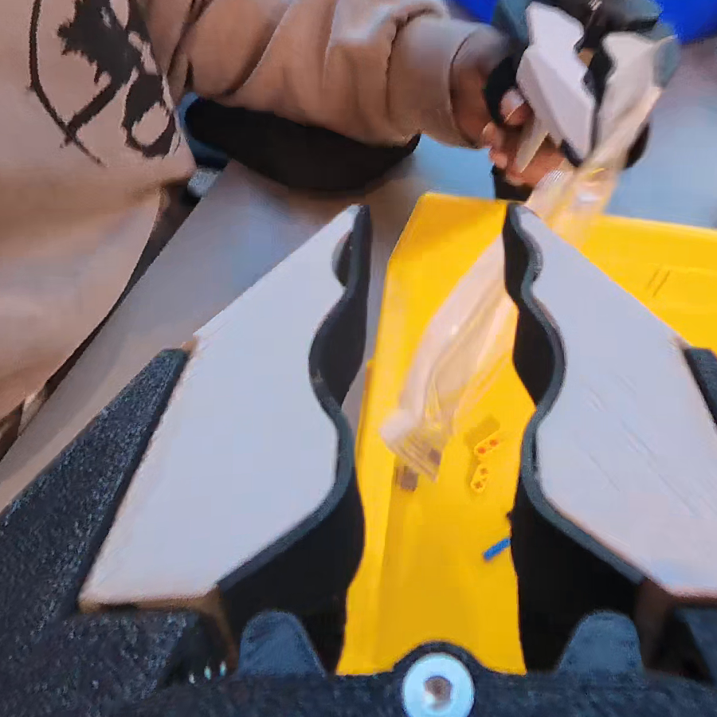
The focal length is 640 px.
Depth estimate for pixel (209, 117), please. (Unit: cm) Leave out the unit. 46.9
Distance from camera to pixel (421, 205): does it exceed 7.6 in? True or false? True.
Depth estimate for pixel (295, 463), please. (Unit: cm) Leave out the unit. 8.0
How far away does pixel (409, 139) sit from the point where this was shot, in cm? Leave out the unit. 43.1
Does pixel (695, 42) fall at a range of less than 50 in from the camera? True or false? True.
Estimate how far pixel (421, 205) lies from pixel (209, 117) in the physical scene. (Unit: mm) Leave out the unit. 231
